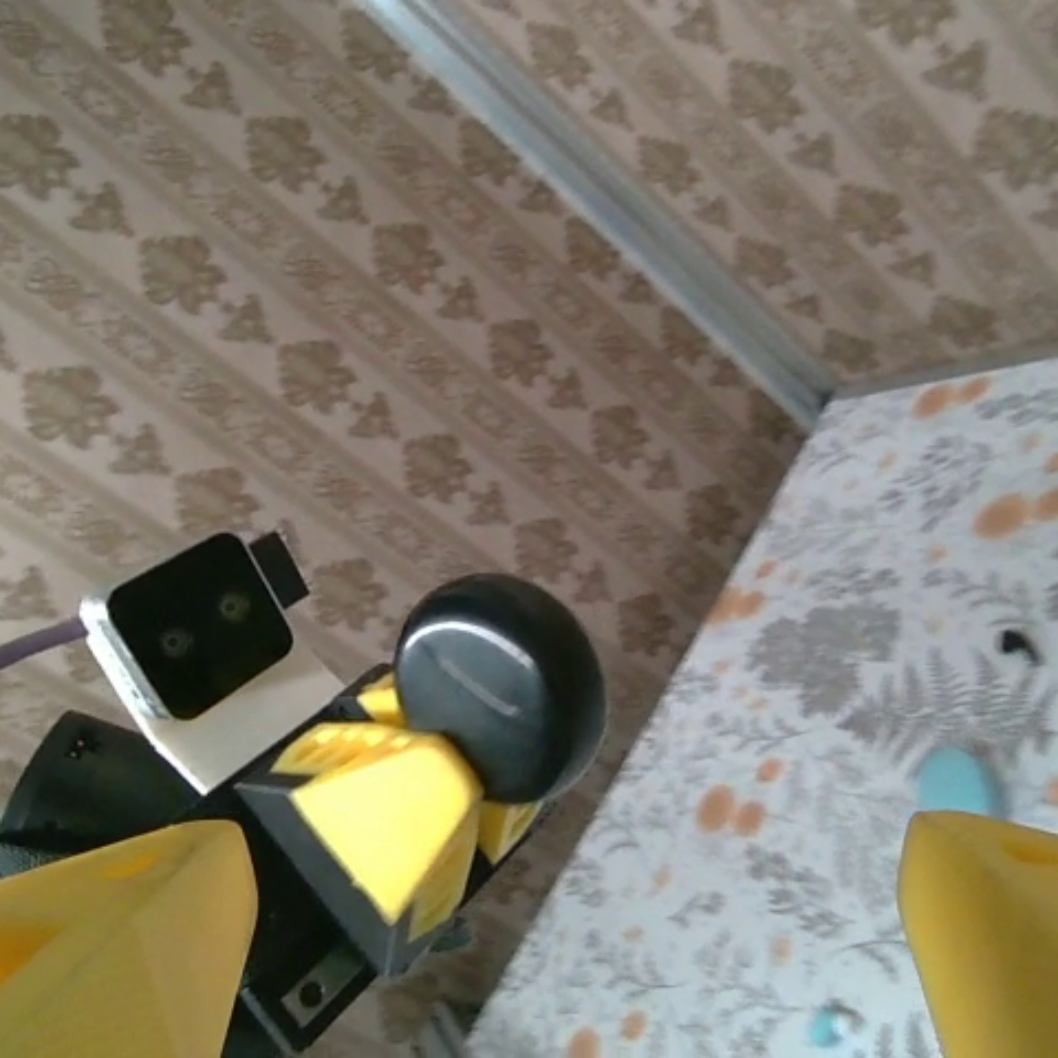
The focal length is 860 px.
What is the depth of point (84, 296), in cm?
68.3
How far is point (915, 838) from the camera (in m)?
0.090
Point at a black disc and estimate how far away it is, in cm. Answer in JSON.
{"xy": [499, 673], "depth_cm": 16.7}
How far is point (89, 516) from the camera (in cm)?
68.6
